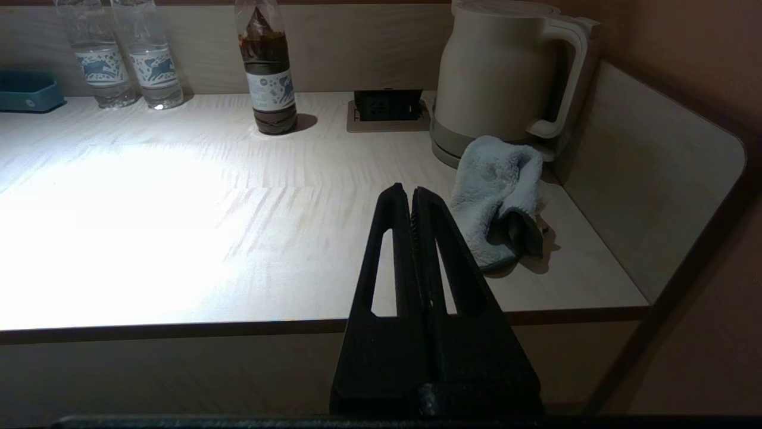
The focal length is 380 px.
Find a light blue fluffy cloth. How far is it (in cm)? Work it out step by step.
Position in the image: (493, 203)
Edges: (495, 271), (496, 138)
Apparent size = √((496 - 495)² + (271 - 138)²) = 133 px
Real size ≈ 13.7 cm
Depth = focal length × real size / apparent size = 380 × 13.7 / 133 = 39.1 cm
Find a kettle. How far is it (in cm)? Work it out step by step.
Position in the image: (498, 66)
Edges: (439, 76), (582, 98)
Apparent size = √((582 - 439)² + (98 - 76)²) = 145 px
Real size ≈ 16.8 cm
Depth = focal length × real size / apparent size = 380 × 16.8 / 145 = 44.0 cm
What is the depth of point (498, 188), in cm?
37.9
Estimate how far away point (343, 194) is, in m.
0.464
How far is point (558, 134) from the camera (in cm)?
43.2
